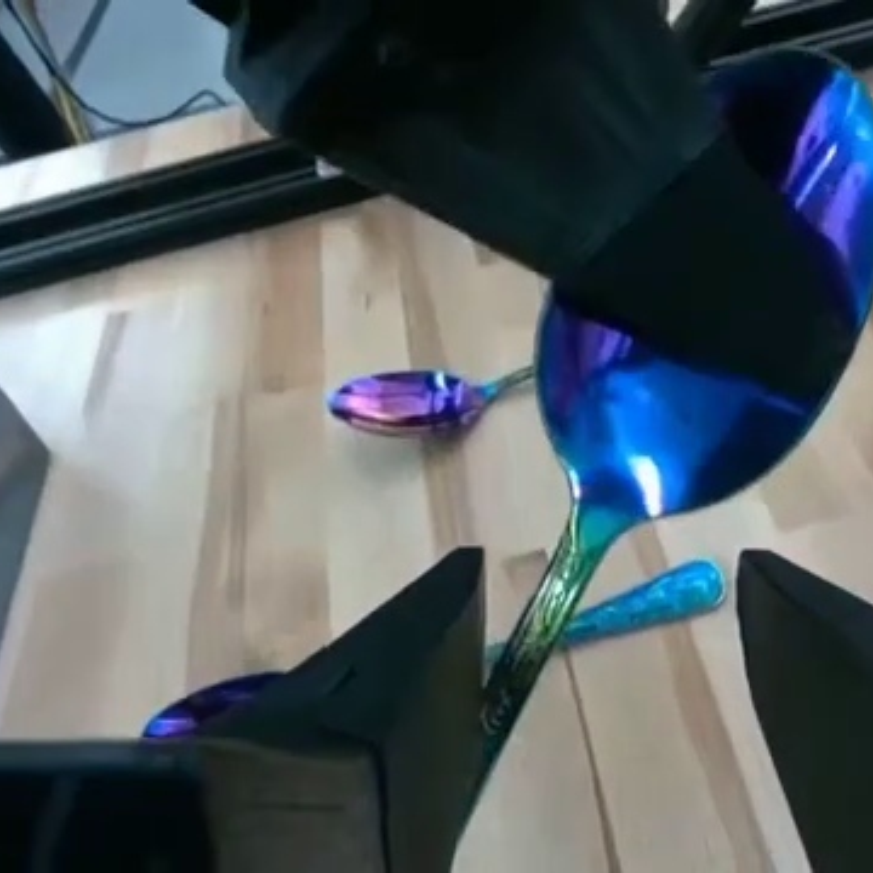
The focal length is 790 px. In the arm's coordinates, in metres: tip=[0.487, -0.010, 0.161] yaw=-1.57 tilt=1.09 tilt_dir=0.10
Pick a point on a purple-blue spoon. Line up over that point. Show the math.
Purple-blue spoon: pixel (672, 442)
Spot straight below the gripper: (615, 580)
Gap right in the picture ≈ 0.010 m
Gap up in the picture ≈ 0.012 m
Picture right, in the arm's axes = (cos(yaw), sin(yaw)) = (cos(-1.57), sin(-1.57)) = (0.001, -1.000)
Picture up, in the arm's axes = (-sin(yaw), cos(yaw)) = (1.000, 0.001)
Move = gap right × picture right + gap up × picture up = 0.010 × (0.001, -1.000) + 0.012 × (1.000, 0.001) = (0.012, -0.010) m
Goal = tip + move = (0.487, -0.010) + (0.012, -0.010) = (0.499, -0.020) m
Distance to move = √(0.012² + (-0.010)²) = 0.016 m
Lined up before moving (within 0.02 m)? 0.016 < 0.02, so yes
